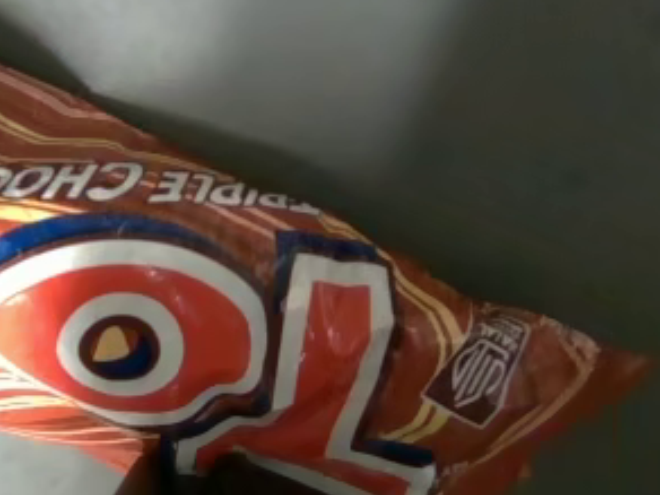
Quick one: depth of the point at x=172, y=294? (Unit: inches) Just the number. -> 3.1
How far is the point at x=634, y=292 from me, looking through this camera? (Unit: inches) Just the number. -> 4.3
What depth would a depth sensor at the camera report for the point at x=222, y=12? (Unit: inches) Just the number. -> 3.3
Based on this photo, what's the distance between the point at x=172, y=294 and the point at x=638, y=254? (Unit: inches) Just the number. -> 2.5
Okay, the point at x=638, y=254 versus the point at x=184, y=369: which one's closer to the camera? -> point at x=184, y=369
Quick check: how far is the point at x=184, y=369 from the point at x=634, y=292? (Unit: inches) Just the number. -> 2.5
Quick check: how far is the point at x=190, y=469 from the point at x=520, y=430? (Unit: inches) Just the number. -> 1.6
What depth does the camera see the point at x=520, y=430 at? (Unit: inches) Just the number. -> 3.9
